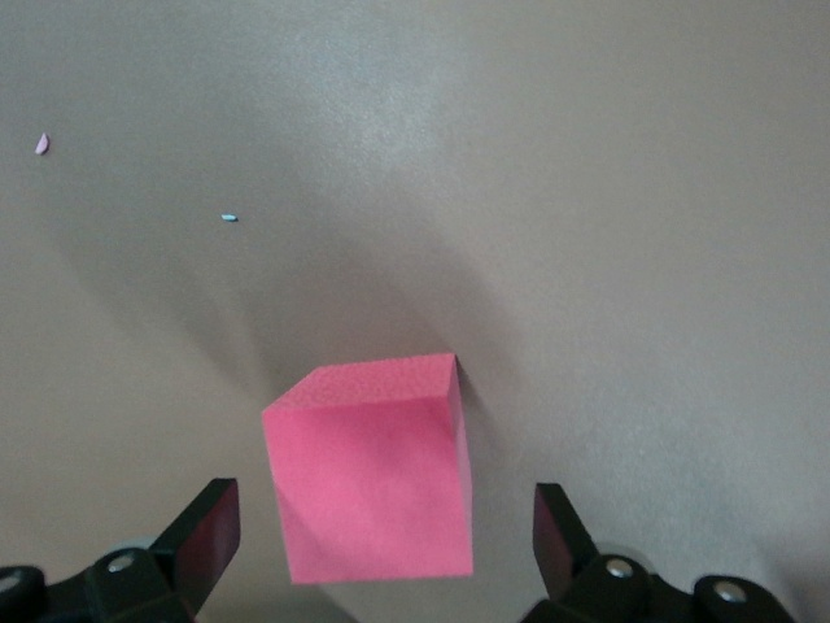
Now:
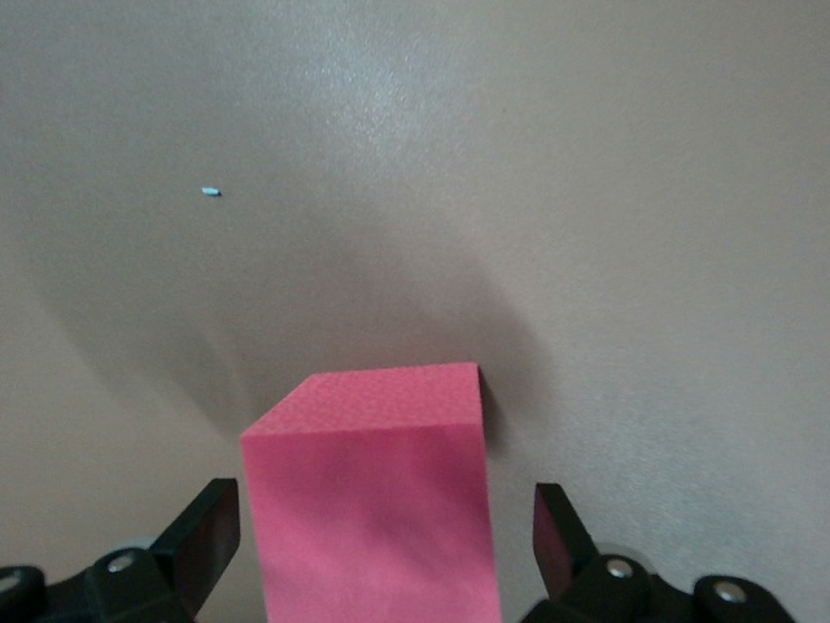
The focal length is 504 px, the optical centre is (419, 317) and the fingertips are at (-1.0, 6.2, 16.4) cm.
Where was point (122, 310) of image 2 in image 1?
[157, 319]
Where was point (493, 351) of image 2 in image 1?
[471, 343]
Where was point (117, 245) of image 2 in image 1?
[152, 265]
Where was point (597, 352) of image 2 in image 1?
[572, 345]
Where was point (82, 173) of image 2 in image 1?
[121, 205]
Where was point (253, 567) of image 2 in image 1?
[274, 535]
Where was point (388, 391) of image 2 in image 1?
[379, 376]
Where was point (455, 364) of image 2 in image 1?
[436, 354]
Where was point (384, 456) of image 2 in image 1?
[372, 427]
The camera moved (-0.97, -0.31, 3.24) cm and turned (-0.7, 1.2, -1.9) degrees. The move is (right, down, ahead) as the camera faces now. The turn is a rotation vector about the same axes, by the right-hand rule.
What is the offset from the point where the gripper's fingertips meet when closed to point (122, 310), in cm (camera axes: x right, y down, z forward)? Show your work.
In image 1: (157, 319)
Lens distortion: small
Without the rotation = (157, 319) rotated by (0.7, -1.2, 1.9) degrees = (144, 304)
Shift in x = 144 - 122 = 22 px
Pixels from centre = 144 - 419 = -275 px
Depth = (focal length × move right - pixels from centre × move ahead) / shift = (504 × (-0.97) - (-275) × 3.24) / 22 = (-488.88 - (-891)) / 22 = 402.12 / 22 = 18.3 cm
Right of the camera = (x - centre x) × depth / focal length = (122 - 419) × 18.3 / 504 = -10.8 cm
Down from the camera = (y - centre y) × depth / focal length = (310 - 317) × 18.3 / 504 = -0.3 cm
From the fingertips = (right, down, depth) - fingertips = (-10.8, -0.3, 18.3) - (-1.0, 6.2, 16.4) = (-9.8, -6.5, 1.9) cm
Between the fingers? no
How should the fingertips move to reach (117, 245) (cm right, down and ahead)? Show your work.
In image 1: (152, 265)
Lens distortion: small
Without the rotation = (152, 265) rotated by (0.7, -1.2, 1.9) degrees = (140, 249)
Shift in x = 140 - 117 = 23 px
Pixels from centre = 140 - 419 = -279 px
Depth = (focal length × move right - pixels from centre × move ahead) / shift = (504 × (-0.97) - (-279) × 3.24) / 23 = (-488.88 - (-903.96)) / 23 = 415.08 / 23 = 18.0 cm
Right of the camera = (x - centre x) × depth / focal length = (117 - 419) × 18.0 / 504 = -10.8 cm
Down from the camera = (y - centre y) × depth / focal length = (245 - 317) × 18.0 / 504 = -2.6 cm
From the fingertips = (right, down, depth) - fingertips = (-10.8, -2.6, 18.0) - (-1.0, 6.2, 16.4) = (-9.8, -8.8, 1.6) cm
Between the fingers? no
